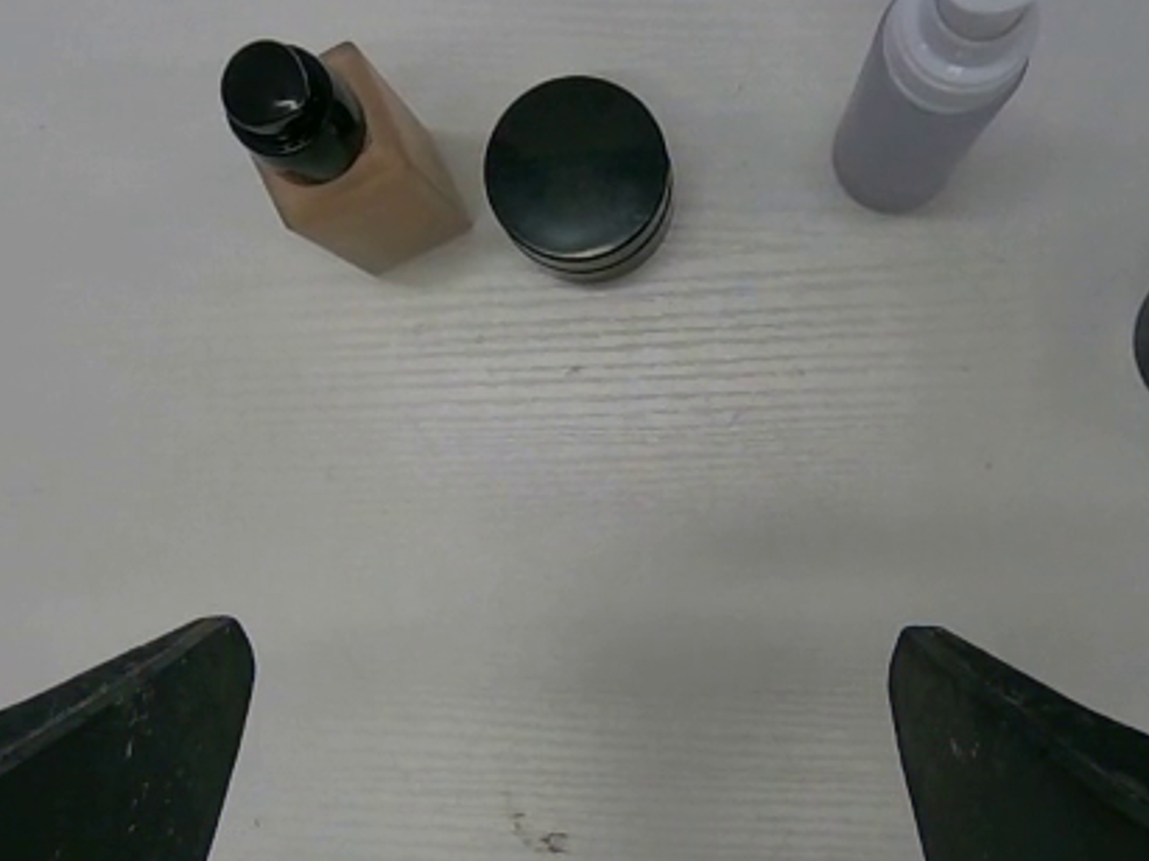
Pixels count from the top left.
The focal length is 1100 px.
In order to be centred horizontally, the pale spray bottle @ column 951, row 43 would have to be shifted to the left.
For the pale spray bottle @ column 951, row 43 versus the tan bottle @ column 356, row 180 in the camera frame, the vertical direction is up.
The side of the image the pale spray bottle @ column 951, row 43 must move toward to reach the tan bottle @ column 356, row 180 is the left.
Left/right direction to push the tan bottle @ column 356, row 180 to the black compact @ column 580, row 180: right.
